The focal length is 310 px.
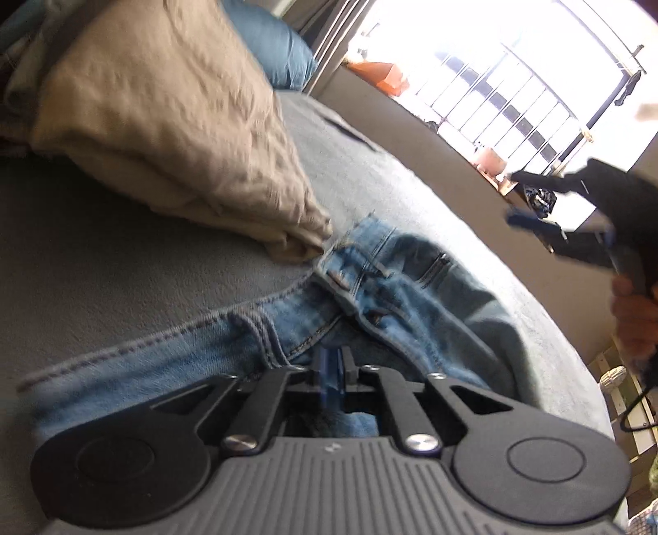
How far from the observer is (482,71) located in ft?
4.989

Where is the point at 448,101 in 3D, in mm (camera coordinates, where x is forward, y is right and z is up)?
(1690, 786, 1210)

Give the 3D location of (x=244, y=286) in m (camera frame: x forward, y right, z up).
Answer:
(0.178, -0.052, -0.003)

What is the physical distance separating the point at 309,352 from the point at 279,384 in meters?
0.063

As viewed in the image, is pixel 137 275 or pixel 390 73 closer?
pixel 137 275

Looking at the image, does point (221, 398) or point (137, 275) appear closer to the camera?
point (221, 398)

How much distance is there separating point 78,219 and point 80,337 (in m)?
0.075

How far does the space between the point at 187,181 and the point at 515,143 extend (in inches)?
87.06

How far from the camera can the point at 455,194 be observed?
53.15 inches

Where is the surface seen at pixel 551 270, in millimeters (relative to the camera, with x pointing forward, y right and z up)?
(1297, 1152, 59)

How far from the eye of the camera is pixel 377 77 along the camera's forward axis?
124.5 cm

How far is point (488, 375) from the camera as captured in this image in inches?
8.80

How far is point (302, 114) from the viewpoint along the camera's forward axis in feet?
1.797

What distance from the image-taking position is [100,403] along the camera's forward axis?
86mm

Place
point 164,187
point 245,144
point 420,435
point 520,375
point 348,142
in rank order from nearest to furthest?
point 420,435 < point 164,187 < point 245,144 < point 520,375 < point 348,142

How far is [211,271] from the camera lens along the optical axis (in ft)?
0.555

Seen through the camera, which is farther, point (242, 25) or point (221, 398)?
point (242, 25)

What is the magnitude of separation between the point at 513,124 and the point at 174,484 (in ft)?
7.527

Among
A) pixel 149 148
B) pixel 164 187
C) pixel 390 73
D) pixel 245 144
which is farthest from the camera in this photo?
pixel 390 73

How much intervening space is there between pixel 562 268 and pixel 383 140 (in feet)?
3.721

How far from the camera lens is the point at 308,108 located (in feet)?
2.030

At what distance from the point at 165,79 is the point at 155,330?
0.116 metres

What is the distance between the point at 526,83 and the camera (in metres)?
1.445
